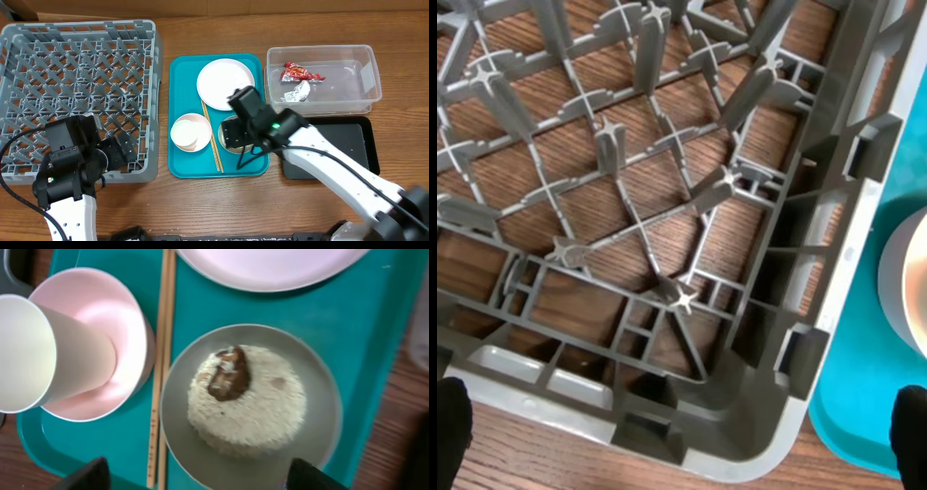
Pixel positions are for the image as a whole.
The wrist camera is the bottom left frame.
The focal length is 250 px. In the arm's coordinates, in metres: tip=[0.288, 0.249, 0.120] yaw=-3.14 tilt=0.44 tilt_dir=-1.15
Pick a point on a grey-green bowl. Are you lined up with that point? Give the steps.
Grey-green bowl: at (316, 450)
Going straight down, the gripper lands at: (224, 417)
Offset right in the picture ≈ 0.066 m
Offset up in the picture ≈ -0.017 m
Picture right, in the arm's axes = (cos(yaw), sin(yaw)) = (cos(-3.14), sin(-3.14)) = (-1.000, -0.002)
Picture up, in the arm's axes = (-sin(yaw), cos(yaw)) = (0.002, -1.000)
Move = offset right × picture right + offset up × picture up = 0.066 × (-1.000, -0.002) + (-0.017) × (0.002, -1.000) = (-0.066, 0.017) m
Target = tip + move = (0.288, 0.249) + (-0.066, 0.017) = (0.222, 0.266) m
Length of the move = √((-0.066)² + 0.017²) = 0.068 m
Lined up (within 0.02 m)? 0.068 ≥ 0.02, so no
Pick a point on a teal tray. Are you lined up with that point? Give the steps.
Teal tray: at (386, 332)
Going straight down, the gripper lands at: (224, 417)
Offset right in the picture ≈ 0.120 m
Offset up in the picture ≈ 0.067 m
Picture right, in the arm's axes = (cos(yaw), sin(yaw)) = (cos(-3.14), sin(-3.14)) = (-1.000, -0.002)
Picture up, in the arm's axes = (-sin(yaw), cos(yaw)) = (0.002, -1.000)
Move = offset right × picture right + offset up × picture up = 0.120 × (-1.000, -0.002) + 0.067 × (0.002, -1.000) = (-0.120, -0.067) m
Target = tip + move = (0.288, 0.249) + (-0.120, -0.067) = (0.168, 0.182) m
Length of the move = √((-0.120)² + (-0.067)²) = 0.137 m
Lined up (within 0.02 m)? 0.137 ≥ 0.02, so no
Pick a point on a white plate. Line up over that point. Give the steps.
White plate: at (278, 258)
Going straight down, the gripper lands at: (224, 417)
Offset right in the picture ≈ 0.042 m
Offset up in the picture ≈ 0.127 m
Picture right, in the arm's axes = (cos(yaw), sin(yaw)) = (cos(-3.14), sin(-3.14)) = (-1.000, -0.002)
Picture up, in the arm's axes = (-sin(yaw), cos(yaw)) = (0.002, -1.000)
Move = offset right × picture right + offset up × picture up = 0.042 × (-1.000, -0.002) + 0.127 × (0.002, -1.000) = (-0.042, -0.127) m
Target = tip + move = (0.288, 0.249) + (-0.042, -0.127) = (0.246, 0.122) m
Length of the move = √((-0.042)² + (-0.127)²) = 0.134 m
Lined up already (within 0.02 m)? 0.134 ≥ 0.02, so no
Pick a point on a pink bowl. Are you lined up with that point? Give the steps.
Pink bowl: at (119, 317)
Going straight down, the gripper lands at: (224, 417)
Offset right in the picture ≈ -0.096 m
Offset up in the picture ≈ 0.085 m
Picture right, in the arm's axes = (cos(yaw), sin(yaw)) = (cos(-3.14), sin(-3.14)) = (-1.000, -0.002)
Picture up, in the arm's axes = (-sin(yaw), cos(yaw)) = (0.002, -1.000)
Move = offset right × picture right + offset up × picture up = -0.096 × (-1.000, -0.002) + 0.085 × (0.002, -1.000) = (0.096, -0.085) m
Target = tip + move = (0.288, 0.249) + (0.096, -0.085) = (0.384, 0.164) m
Length of the move = √(0.096² + (-0.085)²) = 0.128 m
Lined up (within 0.02 m)? 0.128 ≥ 0.02, so no
